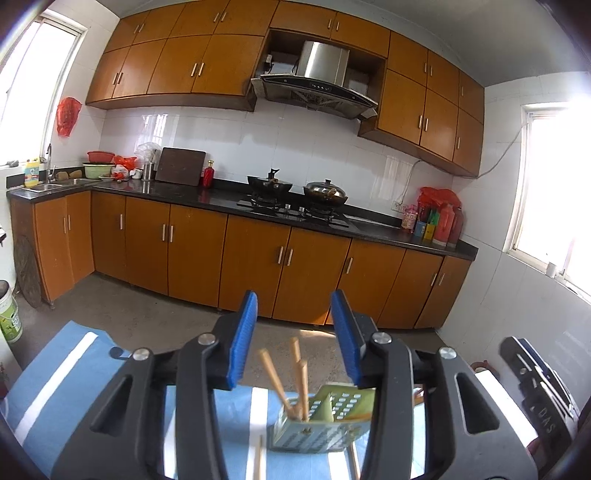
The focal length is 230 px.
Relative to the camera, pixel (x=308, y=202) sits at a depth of 1.59 metres.
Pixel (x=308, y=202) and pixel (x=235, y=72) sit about 1.07 metres from each other.
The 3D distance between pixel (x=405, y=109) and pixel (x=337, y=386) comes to 1.74 metres.
